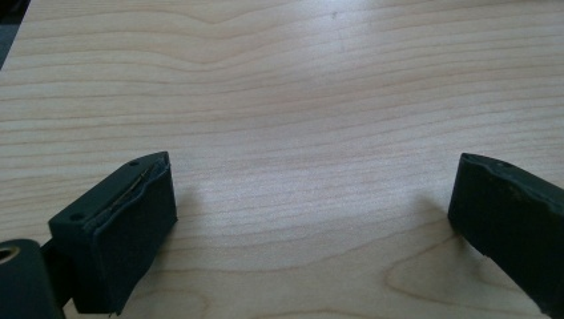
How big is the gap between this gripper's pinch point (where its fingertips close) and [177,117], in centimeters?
5.7

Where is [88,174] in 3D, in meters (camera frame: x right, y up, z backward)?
(-0.071, -0.006, -0.106)

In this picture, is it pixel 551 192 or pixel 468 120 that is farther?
pixel 468 120

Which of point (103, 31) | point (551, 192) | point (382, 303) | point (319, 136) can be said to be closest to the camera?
point (551, 192)

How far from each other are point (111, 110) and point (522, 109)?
16.5cm

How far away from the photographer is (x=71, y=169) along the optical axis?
0.107 m

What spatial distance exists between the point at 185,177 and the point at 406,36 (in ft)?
0.374

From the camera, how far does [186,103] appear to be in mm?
117

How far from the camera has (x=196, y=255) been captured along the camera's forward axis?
93 mm

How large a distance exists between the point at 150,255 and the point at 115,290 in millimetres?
14

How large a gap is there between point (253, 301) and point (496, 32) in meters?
0.154

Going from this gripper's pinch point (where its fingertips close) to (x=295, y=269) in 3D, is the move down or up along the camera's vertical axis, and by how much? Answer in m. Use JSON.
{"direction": "down", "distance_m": 0.027}

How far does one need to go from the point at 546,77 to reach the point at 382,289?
114 mm

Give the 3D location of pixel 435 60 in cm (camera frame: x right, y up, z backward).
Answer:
(6.7, 4.3, -12.5)

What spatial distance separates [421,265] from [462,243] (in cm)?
1.6

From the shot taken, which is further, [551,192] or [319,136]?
[319,136]

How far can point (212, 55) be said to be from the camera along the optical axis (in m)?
0.127

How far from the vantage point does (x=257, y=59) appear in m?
0.126

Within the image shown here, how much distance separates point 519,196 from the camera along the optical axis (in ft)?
0.210

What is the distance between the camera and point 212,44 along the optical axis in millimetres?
130

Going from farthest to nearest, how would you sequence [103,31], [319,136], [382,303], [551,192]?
[103,31]
[319,136]
[382,303]
[551,192]

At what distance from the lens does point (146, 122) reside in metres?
0.114

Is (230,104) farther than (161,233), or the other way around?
(230,104)

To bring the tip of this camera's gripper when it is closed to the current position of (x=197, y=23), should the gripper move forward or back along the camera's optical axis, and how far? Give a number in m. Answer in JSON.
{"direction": "forward", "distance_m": 0.022}

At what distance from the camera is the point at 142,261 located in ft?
0.233

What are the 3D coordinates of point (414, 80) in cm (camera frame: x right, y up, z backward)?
(5.5, 3.3, -12.1)

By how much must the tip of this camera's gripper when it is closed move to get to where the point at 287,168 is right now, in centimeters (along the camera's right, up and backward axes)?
(-0.7, 0.4, 0.8)
